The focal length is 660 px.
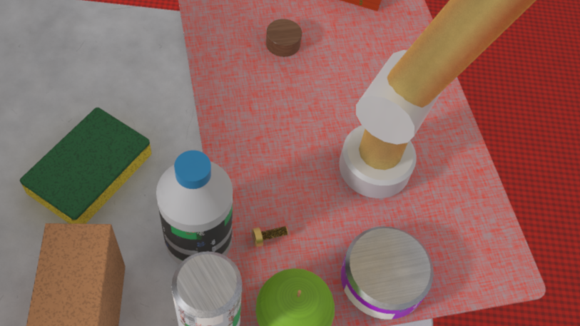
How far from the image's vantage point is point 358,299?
62.1 centimetres

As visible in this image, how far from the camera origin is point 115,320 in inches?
23.41

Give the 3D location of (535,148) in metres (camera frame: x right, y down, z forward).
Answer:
(0.642, -0.037, 1.742)

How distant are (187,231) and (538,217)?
127.2 centimetres

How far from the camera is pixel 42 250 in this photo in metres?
0.548

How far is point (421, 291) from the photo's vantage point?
61.6 cm

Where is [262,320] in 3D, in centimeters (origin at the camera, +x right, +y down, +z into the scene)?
(-2.4, 13.8, 58.1)

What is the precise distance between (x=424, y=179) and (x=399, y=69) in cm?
18.9

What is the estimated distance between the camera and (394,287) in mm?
617

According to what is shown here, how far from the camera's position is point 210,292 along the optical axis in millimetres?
496

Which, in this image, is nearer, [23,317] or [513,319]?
[23,317]

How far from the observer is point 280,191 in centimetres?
70.0

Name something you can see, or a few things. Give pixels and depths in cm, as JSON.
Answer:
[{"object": "bottle", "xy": [195, 207], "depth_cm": 55.7}, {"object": "bolt", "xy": [267, 235], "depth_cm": 65.8}, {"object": "cylinder", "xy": [283, 38], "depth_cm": 78.4}, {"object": "can", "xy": [207, 297], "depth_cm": 49.4}]

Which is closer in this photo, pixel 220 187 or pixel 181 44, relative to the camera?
pixel 220 187

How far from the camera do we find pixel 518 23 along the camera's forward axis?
197.6 cm

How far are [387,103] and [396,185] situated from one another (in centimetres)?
13.1

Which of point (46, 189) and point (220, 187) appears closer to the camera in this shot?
point (220, 187)

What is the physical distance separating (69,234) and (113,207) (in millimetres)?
121
